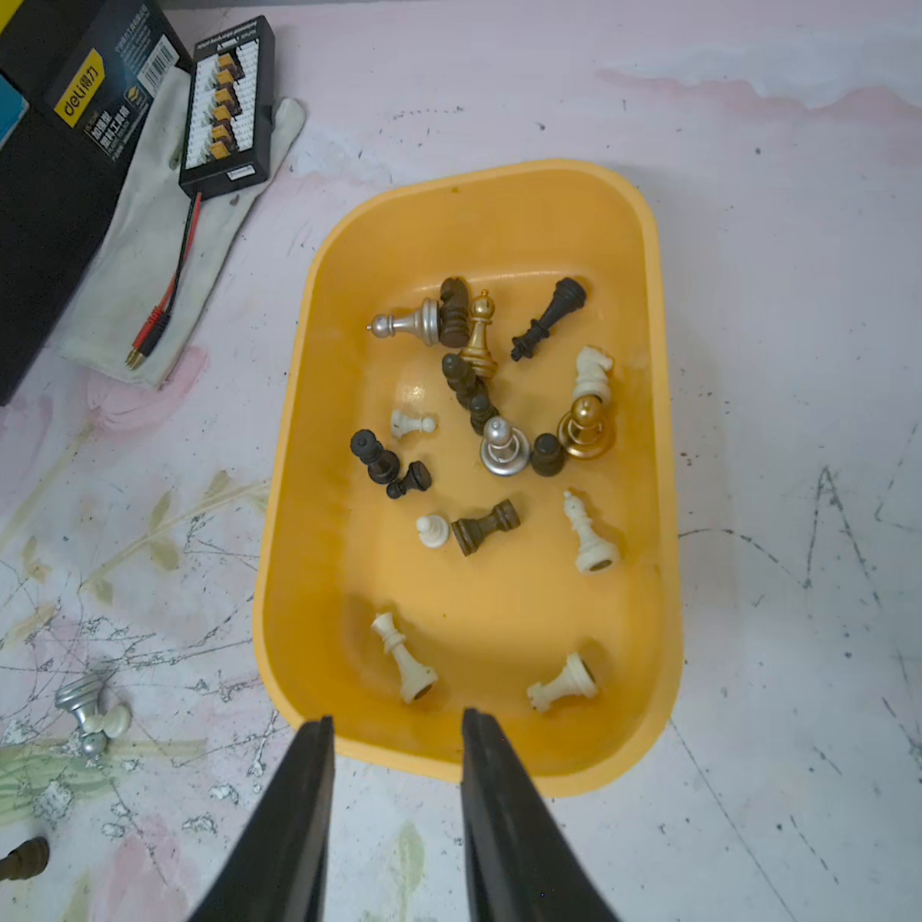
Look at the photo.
Suppose the planner flips the frame vertically. Which side, left or right, holds the pale cloth at <164, 263>?
Answer:
left
If we cropped this photo down to only its left half, would the part of the pale cloth at <164, 263> still be in it?
Answer:
yes
